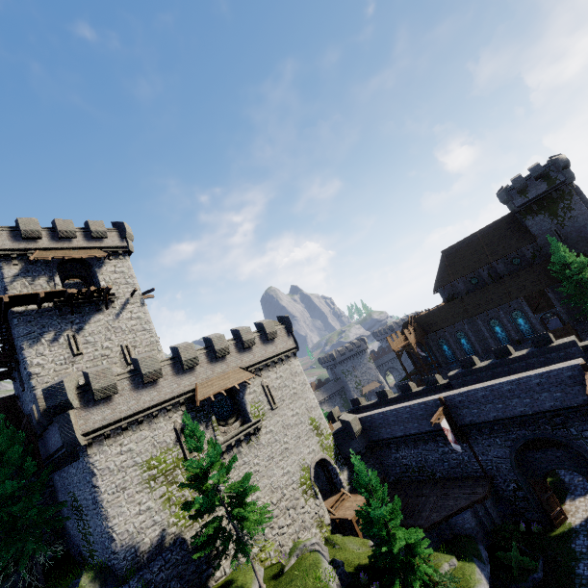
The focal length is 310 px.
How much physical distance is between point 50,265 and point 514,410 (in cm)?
3904

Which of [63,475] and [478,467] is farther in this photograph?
[478,467]

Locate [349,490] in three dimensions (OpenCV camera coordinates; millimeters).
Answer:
(5149, 18264, 28489)

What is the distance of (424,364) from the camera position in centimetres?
4947

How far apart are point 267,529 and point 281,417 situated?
27.0 ft

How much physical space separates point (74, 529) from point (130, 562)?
9.08 meters

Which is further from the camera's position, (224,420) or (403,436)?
(403,436)

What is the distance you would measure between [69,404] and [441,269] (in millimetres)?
52803

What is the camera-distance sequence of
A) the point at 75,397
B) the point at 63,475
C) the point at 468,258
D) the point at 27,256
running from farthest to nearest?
the point at 468,258 → the point at 27,256 → the point at 63,475 → the point at 75,397

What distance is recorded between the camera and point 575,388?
68.5ft

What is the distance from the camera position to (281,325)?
3233 cm

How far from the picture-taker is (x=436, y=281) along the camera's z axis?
5264 centimetres

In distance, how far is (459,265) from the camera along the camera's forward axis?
50.5 meters

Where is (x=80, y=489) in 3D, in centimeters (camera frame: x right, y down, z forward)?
(-1333, 1220, 1887)

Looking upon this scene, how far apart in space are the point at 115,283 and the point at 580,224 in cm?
5556

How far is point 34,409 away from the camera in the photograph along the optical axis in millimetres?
20353

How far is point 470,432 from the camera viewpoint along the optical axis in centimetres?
2596

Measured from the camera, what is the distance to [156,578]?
16739 mm

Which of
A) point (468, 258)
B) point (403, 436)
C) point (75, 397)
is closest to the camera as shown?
point (75, 397)

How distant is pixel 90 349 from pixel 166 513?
46.1 ft

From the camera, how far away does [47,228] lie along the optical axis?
87.8 ft

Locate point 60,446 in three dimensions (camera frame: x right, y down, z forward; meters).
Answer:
(-14.17, 9.23, 18.34)

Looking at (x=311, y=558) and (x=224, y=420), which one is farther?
(x=224, y=420)
